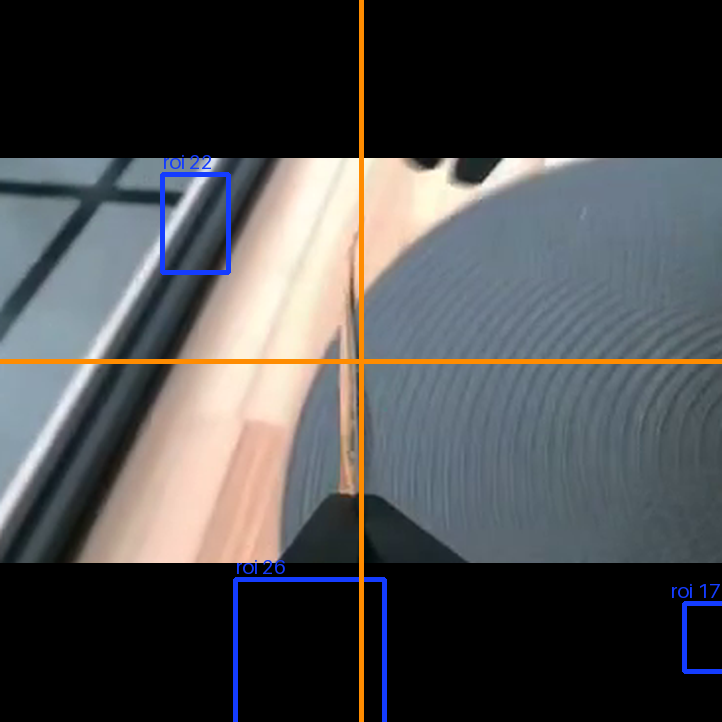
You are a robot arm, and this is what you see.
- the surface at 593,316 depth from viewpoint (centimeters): 24.9
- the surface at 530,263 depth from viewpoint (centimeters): 27.0
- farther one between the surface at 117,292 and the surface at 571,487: surface at 117,292
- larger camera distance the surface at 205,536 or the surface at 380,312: surface at 380,312
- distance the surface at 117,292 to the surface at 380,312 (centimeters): 141.1
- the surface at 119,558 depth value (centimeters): 19.9
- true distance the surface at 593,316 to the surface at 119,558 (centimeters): 19.1
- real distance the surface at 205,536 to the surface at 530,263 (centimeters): 16.8
